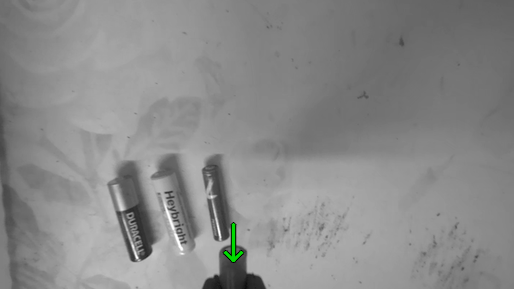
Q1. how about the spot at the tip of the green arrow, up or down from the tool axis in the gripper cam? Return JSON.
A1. {"answer": "up"}

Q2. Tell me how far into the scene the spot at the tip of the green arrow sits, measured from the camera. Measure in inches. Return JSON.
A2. {"answer_in": 3.4}

